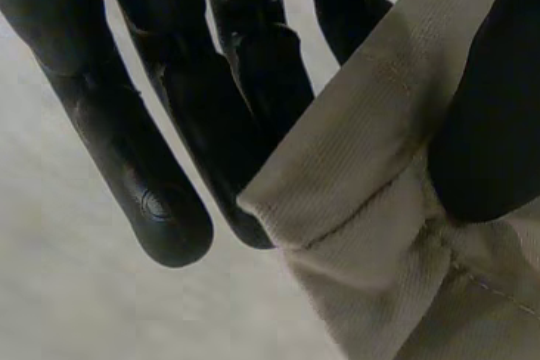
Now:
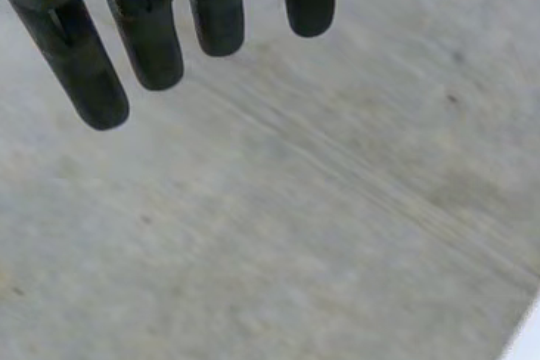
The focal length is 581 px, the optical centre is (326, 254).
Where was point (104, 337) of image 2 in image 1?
[132, 279]
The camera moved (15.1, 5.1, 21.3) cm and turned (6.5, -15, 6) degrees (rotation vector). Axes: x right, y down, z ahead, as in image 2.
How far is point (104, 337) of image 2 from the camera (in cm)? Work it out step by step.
In image 1: (132, 279)
Lens distortion: small
Corrected for the turn = (132, 279) rotated by (-6.5, 15, -6) degrees = (296, 355)
Disparity in x = 296 - 104 = 192 px
Pixels from centre = 296 - 326 = -30 px
Depth = (focal length × move right - pixels from centre × move ahead) / disparity = (581 × 15.1 - (-30) × 21.3) / 192 = (8773.1 - (-639)) / 192 = 9412.1 / 192 = 49.0 cm
